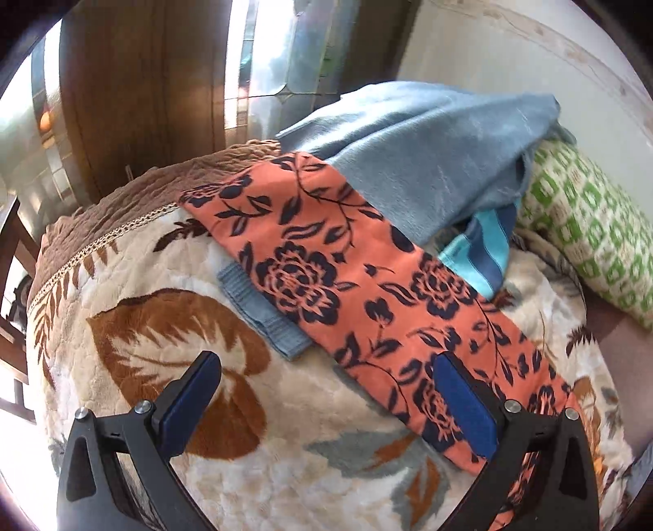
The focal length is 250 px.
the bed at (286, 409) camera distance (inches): 5.6
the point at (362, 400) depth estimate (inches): 6.2
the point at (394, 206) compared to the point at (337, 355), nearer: point at (337, 355)
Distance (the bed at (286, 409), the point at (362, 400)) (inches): 2.1
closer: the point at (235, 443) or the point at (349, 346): point at (235, 443)
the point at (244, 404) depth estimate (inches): 5.3
